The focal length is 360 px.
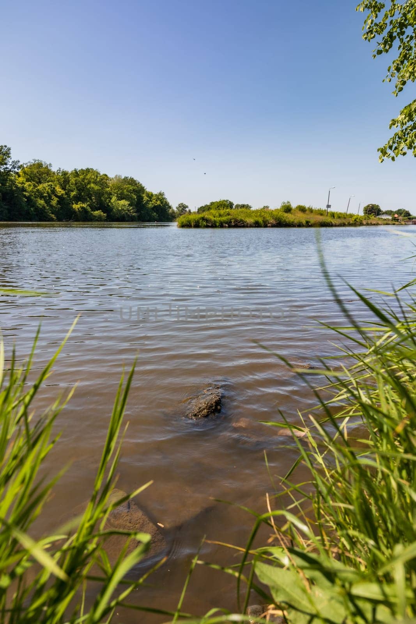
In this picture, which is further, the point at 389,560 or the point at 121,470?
the point at 121,470

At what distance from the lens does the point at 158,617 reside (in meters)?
1.71

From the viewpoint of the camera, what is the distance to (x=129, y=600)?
1755mm

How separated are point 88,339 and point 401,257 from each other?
55.7 feet

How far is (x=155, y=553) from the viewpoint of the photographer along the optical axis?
2012 millimetres

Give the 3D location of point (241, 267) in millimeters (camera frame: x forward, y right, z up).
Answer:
(13844, 1318, 1720)

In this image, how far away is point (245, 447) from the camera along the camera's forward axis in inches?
117

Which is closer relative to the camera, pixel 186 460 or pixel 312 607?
pixel 312 607

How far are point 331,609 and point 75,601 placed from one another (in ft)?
4.84

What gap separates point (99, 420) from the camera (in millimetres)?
3330

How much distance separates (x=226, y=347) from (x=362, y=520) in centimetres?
445

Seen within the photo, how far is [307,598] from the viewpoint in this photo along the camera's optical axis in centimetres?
88

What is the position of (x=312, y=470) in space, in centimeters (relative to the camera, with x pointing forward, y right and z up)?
(106, 31, -47)

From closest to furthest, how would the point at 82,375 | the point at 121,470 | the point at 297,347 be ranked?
the point at 121,470
the point at 82,375
the point at 297,347

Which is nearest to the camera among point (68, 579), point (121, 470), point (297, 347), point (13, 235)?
point (68, 579)

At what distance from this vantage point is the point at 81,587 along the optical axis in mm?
1782

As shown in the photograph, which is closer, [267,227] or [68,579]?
[68,579]

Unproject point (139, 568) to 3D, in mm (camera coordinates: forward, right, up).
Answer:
(1961, -378, -1411)

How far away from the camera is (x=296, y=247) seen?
74.7 feet

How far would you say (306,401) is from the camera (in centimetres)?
366

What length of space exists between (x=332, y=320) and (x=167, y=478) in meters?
4.85

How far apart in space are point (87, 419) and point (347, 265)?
45.4 feet

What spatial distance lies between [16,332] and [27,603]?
15.5 feet
